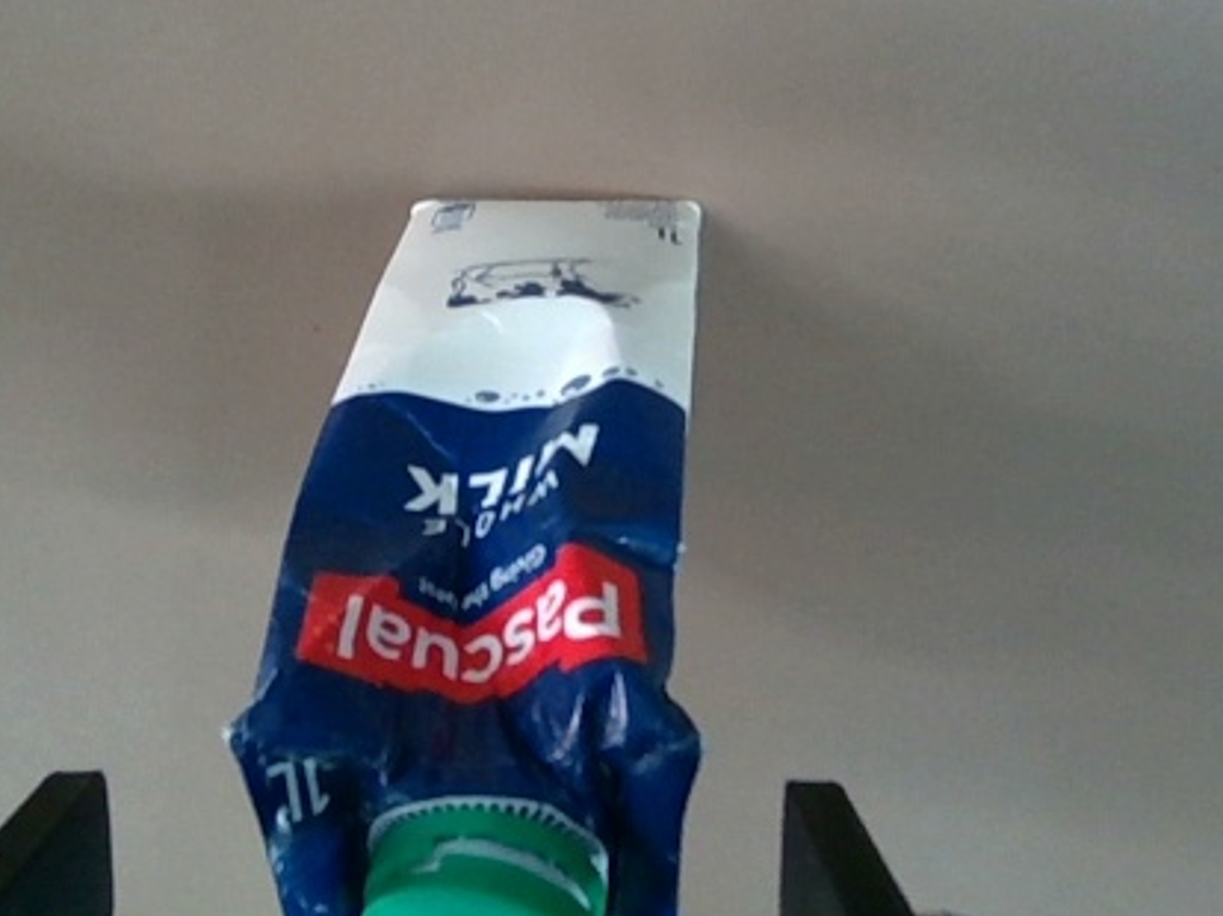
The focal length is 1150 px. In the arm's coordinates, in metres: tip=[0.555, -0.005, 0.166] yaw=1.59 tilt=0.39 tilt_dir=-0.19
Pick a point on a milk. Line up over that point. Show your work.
Milk: pixel (497, 562)
Going straight down, the gripper lands at: (457, 807)
Offset right in the image ~ 0.005 m
Offset up in the image ~ 0.028 m
Image right, in the arm's axes = (cos(yaw), sin(yaw)) = (cos(1.59), sin(1.59)) = (-0.019, 1.000)
Image up, in the arm's axes = (-sin(yaw), cos(yaw)) = (-1.000, -0.019)
Move = offset right * image right + offset up * image up = 0.005 * (-0.019, 1.000) + 0.028 * (-1.000, -0.019) = (-0.028, 0.004) m
Target = tip + move = (0.555, -0.005) + (-0.028, 0.004) = (0.527, -0.001) m
Length of the move = sqrt((-0.028)**2 + 0.004**2) = 0.028 m
Lined up before the move (within 0.02 m)? 0.028 >= 0.02, so no
